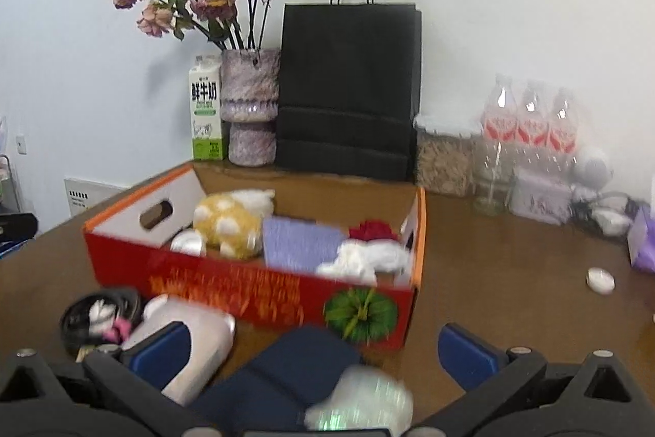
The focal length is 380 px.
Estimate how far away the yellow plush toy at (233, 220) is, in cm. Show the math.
True size ≈ 5.5 cm
Opposite edges: (216, 245), (244, 206)
Size in pixels = √((244 − 216)² + (245 − 206)²) = 48 px
Distance = focal length × true size ÷ size in pixels = 380 × 5.5 ÷ 48 = 43.5 cm
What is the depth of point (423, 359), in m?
0.299
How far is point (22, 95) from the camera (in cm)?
117.0
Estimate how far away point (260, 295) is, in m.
0.307
